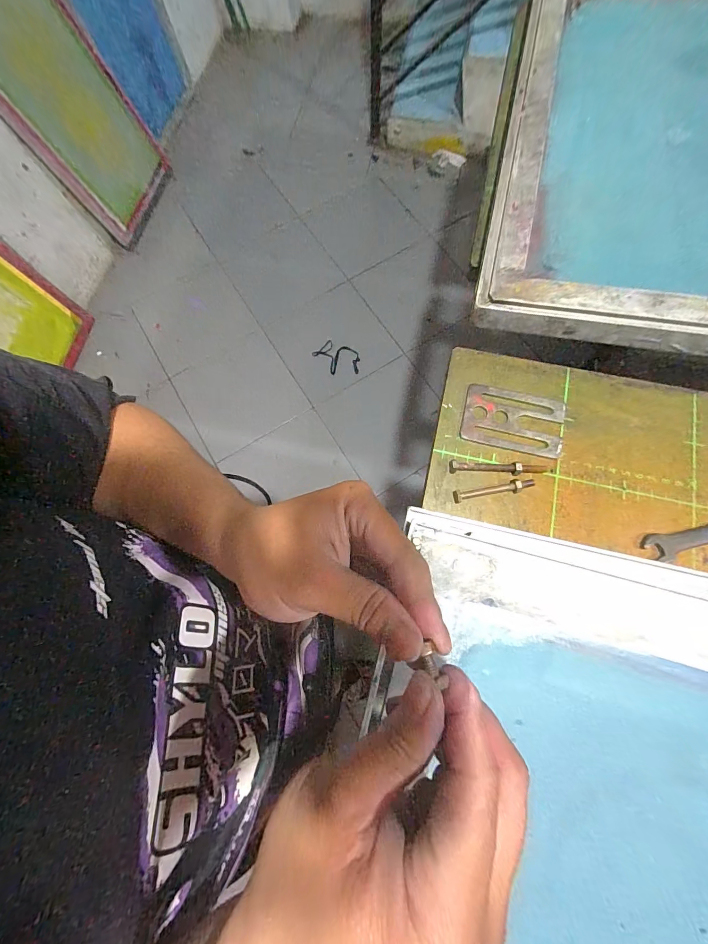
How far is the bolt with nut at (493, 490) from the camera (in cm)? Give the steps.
Edges: (453, 497), (534, 482)
Real size ≈ 6.5 cm
Apparent size = sqrt((534 - 453)^2 + (497 - 482)^2) = 82 px
Focal length ≈ 360 px
Depth = focal length * real size / apparent size = 360 * 6.5 / 82 = 28.5 cm
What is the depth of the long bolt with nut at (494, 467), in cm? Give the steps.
Edges: (448, 466), (553, 470)
Real size ≈ 8.3 cm
Apparent size = sqrt((553 - 448)^2 + (470 - 466)^2) = 105 px
Depth = focal length * real size / apparent size = 360 * 8.3 / 105 = 28.5 cm
